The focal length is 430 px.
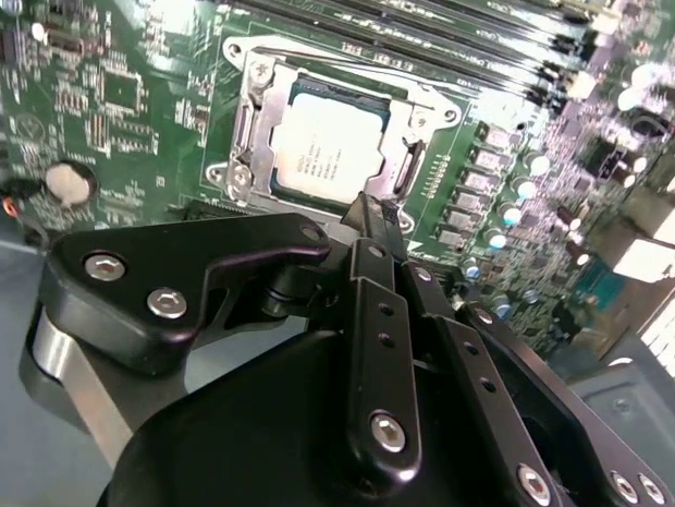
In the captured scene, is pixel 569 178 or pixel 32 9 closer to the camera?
pixel 32 9

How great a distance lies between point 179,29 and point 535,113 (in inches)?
6.01

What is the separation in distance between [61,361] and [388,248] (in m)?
0.09

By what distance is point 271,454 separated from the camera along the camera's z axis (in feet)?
0.20

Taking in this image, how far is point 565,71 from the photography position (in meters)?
0.17

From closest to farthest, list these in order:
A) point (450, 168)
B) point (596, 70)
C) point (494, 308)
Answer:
point (596, 70) < point (450, 168) < point (494, 308)

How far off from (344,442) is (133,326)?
0.118 ft

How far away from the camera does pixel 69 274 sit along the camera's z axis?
67 millimetres

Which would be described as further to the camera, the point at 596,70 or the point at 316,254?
the point at 596,70

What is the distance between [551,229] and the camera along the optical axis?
21.4 centimetres

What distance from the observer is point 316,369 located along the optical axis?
0.259 ft

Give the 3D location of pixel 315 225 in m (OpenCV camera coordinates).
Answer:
(-0.006, -0.008, 0.116)

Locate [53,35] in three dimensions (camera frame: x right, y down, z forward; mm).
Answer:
(-108, -83, 162)

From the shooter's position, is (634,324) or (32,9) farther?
(634,324)

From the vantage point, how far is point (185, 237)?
0.288ft

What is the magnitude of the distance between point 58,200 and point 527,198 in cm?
22.6

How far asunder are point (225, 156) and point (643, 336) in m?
0.21

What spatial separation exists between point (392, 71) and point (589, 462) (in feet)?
0.49

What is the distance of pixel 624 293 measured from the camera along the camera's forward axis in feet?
0.70

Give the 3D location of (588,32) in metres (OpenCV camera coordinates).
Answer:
(0.095, -0.083, 0.160)

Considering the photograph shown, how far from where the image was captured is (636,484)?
0.08 metres

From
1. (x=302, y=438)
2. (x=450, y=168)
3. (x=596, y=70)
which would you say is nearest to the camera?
(x=302, y=438)

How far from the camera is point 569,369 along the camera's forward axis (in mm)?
235
